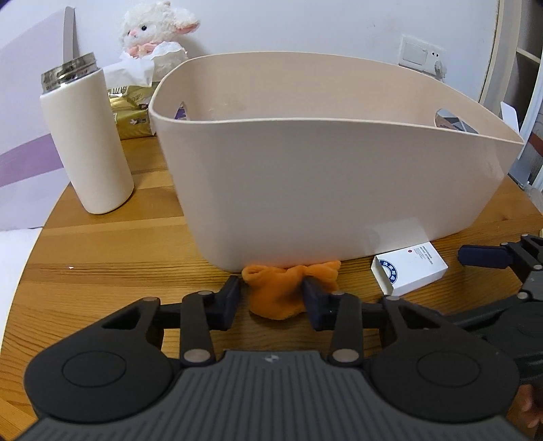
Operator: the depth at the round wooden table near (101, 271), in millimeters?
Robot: 169 mm
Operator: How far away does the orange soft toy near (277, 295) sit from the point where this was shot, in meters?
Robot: 0.148 m
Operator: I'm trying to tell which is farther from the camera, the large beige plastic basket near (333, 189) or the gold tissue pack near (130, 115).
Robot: the gold tissue pack
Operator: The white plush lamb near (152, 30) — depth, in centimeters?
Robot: 30.3 cm
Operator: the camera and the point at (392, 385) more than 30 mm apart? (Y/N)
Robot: Y
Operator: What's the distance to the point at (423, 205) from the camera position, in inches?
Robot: 5.4 in
